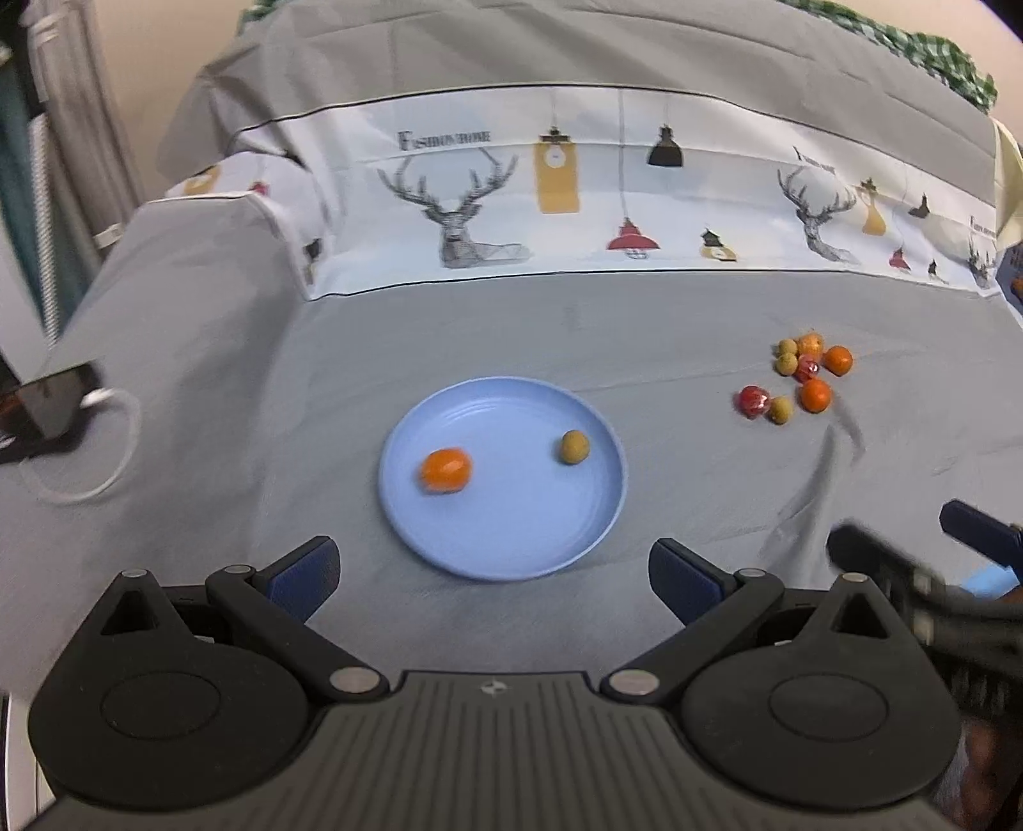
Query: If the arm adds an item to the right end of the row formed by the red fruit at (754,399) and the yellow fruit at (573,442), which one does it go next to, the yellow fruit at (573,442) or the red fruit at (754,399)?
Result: the red fruit
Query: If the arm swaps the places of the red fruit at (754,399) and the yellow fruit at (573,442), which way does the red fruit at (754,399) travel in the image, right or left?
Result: left
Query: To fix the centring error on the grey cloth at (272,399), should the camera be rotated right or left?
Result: left
